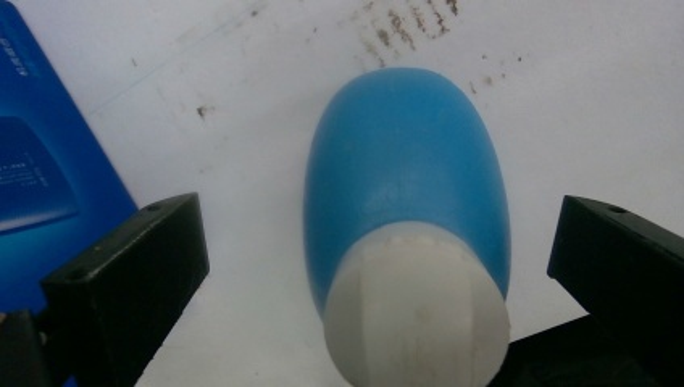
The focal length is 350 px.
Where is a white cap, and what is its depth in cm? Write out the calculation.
Position in the image: (417, 315)
Endpoints: (326, 304), (504, 304)
Span in pixels = 504 - 326 = 178 px
Physical span ~ 3.1 cm
Distance from the camera = focal length * physical span / span in pixels = 350 * 3.1 / 178 = 6.1 cm
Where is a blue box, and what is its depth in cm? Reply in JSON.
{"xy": [65, 197], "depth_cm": 21.6}
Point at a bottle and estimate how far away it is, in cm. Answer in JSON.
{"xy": [407, 236], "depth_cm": 6.3}
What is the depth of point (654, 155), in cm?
22.3
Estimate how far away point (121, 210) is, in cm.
25.3
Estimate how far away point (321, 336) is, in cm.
28.1
